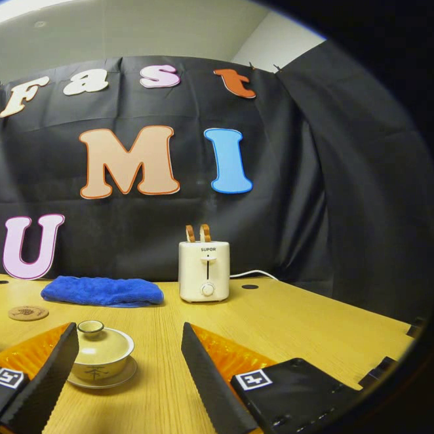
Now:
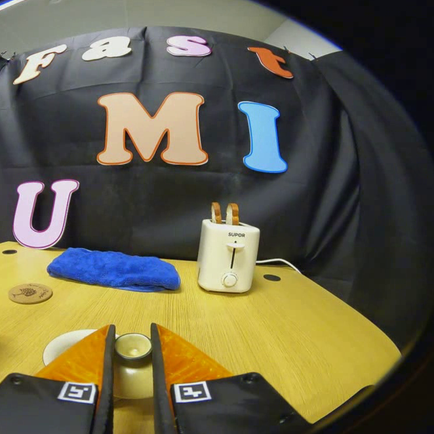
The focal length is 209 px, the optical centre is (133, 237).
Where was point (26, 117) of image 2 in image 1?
[12, 153]
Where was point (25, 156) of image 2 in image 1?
[12, 191]
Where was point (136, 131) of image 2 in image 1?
[114, 166]
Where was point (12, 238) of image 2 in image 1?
[2, 270]
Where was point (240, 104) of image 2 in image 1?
[206, 132]
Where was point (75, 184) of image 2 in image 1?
[61, 218]
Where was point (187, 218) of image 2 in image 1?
[166, 243]
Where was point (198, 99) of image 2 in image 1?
[168, 131]
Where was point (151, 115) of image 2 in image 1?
[127, 149]
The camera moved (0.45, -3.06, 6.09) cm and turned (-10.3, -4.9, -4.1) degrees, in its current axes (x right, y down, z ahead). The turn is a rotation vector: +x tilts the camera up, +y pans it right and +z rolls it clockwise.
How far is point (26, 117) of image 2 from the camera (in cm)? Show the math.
Same point in image 1: (12, 153)
Lens distortion: too large to triangulate
Depth: about 74.1 cm
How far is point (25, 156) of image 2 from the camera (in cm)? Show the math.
Same point in image 1: (12, 191)
Lens distortion: too large to triangulate
Depth: about 77.0 cm
